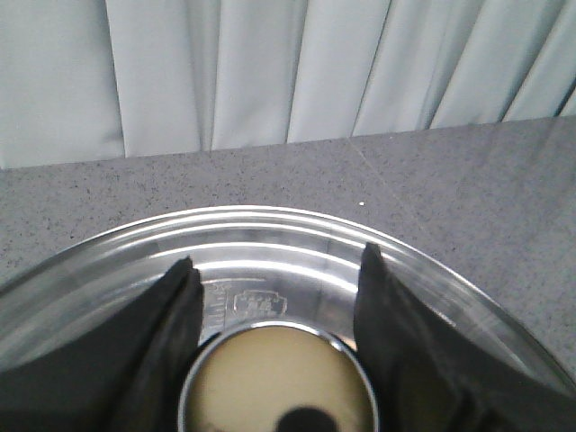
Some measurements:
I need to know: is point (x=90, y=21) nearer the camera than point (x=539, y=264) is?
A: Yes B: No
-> A
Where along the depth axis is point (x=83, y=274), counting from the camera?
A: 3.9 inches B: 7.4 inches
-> B
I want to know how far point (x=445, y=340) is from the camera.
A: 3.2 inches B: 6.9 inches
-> A
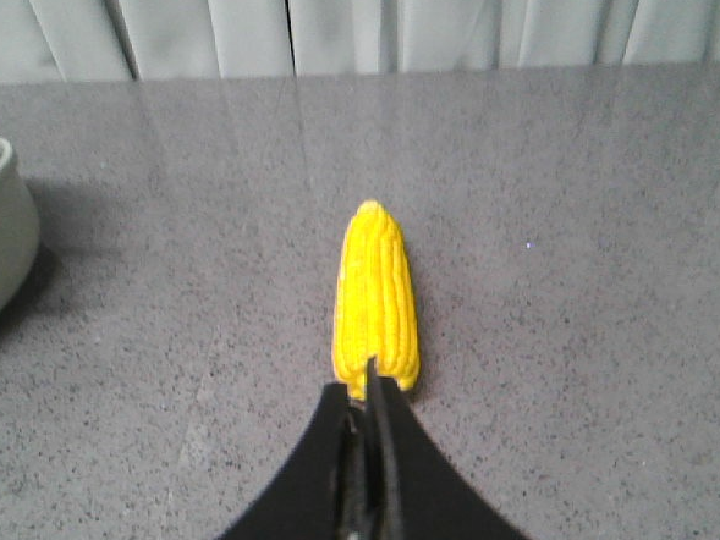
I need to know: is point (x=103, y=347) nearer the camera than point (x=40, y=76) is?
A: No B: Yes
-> B
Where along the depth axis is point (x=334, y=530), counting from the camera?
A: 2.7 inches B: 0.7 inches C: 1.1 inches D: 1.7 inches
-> A
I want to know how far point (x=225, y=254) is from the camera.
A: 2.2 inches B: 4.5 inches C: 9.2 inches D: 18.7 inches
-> D
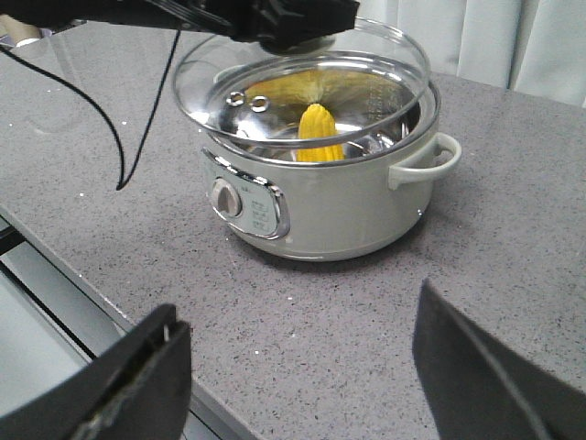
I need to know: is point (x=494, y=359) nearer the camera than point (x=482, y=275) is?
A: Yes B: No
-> A
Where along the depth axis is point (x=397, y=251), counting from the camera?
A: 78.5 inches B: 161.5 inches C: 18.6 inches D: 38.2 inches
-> C
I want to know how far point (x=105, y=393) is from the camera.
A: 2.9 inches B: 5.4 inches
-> A
